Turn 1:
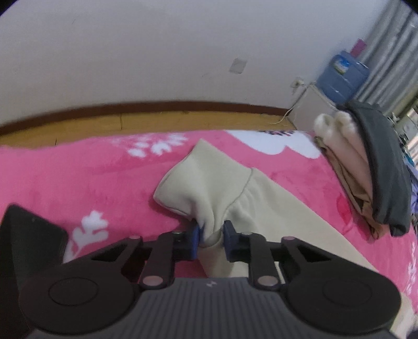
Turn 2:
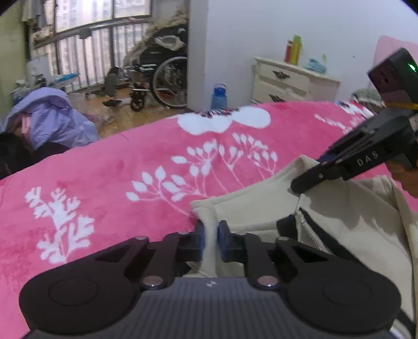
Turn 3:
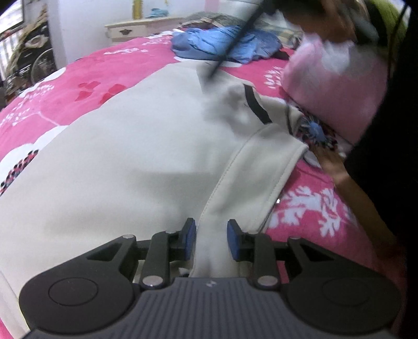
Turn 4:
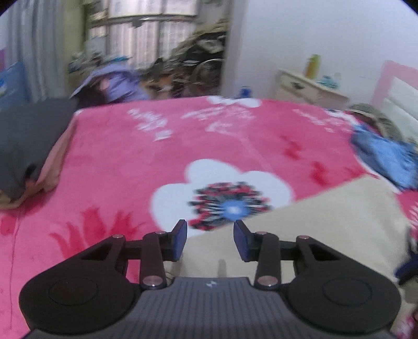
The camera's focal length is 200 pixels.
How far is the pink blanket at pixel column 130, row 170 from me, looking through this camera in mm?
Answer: Roughly 315 mm.
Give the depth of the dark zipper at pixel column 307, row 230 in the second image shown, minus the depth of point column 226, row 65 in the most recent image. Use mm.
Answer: -1412 mm.
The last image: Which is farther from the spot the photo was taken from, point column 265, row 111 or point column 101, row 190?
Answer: Point column 265, row 111.
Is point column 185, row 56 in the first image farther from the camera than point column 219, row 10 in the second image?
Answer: No.
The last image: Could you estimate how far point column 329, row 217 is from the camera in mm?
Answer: Roughly 245 mm.
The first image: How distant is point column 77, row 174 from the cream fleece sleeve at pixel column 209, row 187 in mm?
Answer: Roughly 125 mm.
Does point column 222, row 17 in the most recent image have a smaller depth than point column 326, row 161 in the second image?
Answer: No.
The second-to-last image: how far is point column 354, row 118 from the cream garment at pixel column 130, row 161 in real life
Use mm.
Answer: Roughly 333 mm.
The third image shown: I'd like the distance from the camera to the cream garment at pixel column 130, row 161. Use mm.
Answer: Roughly 163 mm.
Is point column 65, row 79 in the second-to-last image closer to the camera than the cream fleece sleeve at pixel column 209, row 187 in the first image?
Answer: No.
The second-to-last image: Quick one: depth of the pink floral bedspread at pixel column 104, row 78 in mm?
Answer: Roughly 375 mm.
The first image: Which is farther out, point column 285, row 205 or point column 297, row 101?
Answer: Point column 297, row 101.
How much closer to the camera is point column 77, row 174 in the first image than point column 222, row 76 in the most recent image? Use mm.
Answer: 1520 mm.
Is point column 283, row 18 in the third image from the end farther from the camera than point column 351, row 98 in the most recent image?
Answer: No.
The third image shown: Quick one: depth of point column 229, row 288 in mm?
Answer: Roughly 57 mm.
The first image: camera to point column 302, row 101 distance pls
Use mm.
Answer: Roughly 1190 mm.
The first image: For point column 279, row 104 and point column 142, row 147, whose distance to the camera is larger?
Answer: Point column 279, row 104.
